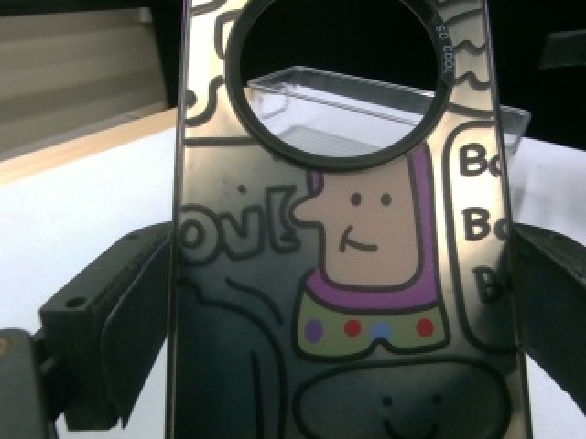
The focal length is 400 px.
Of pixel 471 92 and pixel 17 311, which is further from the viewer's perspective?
pixel 17 311

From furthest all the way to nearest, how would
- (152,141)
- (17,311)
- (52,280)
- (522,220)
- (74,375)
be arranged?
1. (152,141)
2. (522,220)
3. (52,280)
4. (17,311)
5. (74,375)

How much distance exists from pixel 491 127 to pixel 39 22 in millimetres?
1576

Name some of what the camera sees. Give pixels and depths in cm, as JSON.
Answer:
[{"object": "phone case", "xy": [352, 255], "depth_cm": 8.3}]

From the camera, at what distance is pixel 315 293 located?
81mm

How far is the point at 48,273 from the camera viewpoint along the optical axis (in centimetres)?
26.6

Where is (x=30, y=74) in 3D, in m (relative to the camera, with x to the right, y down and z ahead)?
(-0.859, -0.476, 1.307)

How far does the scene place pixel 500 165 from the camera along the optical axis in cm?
8.7

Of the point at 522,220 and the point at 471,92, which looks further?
the point at 522,220

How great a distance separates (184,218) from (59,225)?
0.894 ft

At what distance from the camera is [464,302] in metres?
0.083

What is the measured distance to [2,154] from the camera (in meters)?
1.324

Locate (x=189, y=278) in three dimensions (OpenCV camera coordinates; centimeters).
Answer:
(-2.1, 1.2, 8.3)

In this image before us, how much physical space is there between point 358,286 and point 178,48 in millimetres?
1392

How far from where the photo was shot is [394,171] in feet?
0.283

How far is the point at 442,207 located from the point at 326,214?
25mm

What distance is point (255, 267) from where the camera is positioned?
3.22 inches

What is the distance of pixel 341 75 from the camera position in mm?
441
